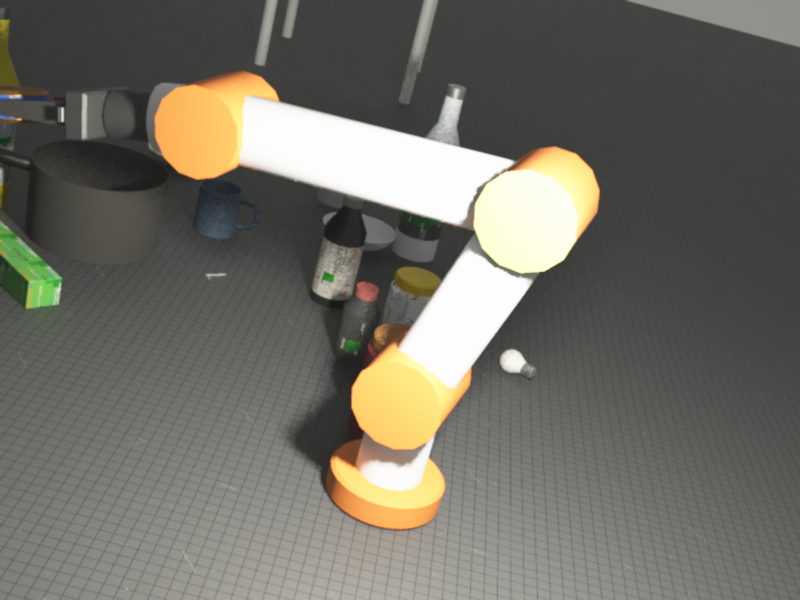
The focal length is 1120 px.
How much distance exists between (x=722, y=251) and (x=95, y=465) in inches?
62.69

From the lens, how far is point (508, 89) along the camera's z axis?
328.4 cm

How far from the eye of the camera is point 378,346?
1315 mm

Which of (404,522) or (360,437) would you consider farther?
(360,437)

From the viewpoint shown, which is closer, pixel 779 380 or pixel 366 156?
pixel 366 156

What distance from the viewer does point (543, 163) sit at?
42.03 inches

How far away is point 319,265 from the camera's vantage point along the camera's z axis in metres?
1.664

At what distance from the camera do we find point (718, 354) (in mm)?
1880

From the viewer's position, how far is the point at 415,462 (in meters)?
1.219

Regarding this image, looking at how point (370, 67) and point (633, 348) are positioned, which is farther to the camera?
point (370, 67)

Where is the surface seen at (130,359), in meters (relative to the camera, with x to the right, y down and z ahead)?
(-0.338, 0.075, 1.406)

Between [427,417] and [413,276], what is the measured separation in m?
0.367

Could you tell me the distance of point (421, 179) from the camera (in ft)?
3.628

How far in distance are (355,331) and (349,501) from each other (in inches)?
13.65

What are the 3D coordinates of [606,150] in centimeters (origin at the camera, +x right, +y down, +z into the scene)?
(53.8, -38.9, 292.3)

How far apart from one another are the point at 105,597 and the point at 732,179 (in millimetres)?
2339

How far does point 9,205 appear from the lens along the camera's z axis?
172.7cm
